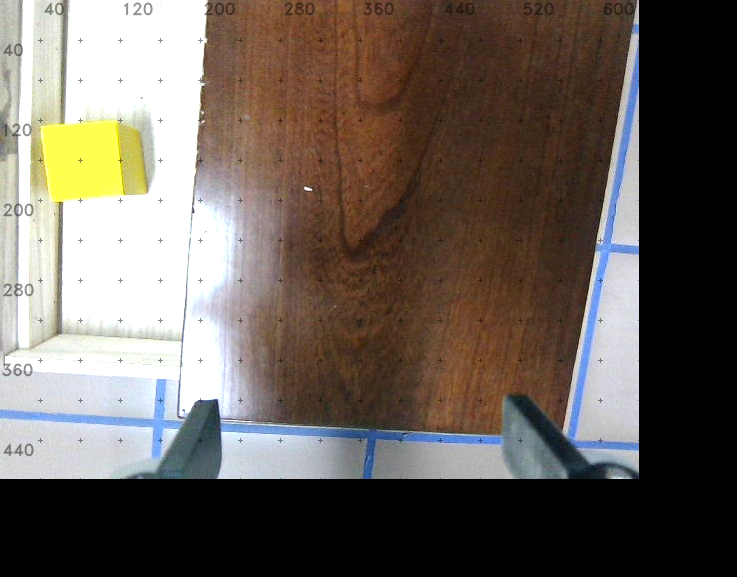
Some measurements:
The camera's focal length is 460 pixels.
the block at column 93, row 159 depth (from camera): 302 millimetres.
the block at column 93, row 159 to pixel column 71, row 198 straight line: 30 millimetres.
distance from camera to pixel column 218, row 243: 278 millimetres.
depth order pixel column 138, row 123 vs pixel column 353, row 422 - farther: Pixel column 138, row 123.
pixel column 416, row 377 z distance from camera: 297 millimetres.
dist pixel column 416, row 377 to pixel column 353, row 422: 50 millimetres.
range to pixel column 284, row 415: 293 millimetres.
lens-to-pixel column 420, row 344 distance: 295 millimetres.
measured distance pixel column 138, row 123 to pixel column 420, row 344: 258 millimetres.
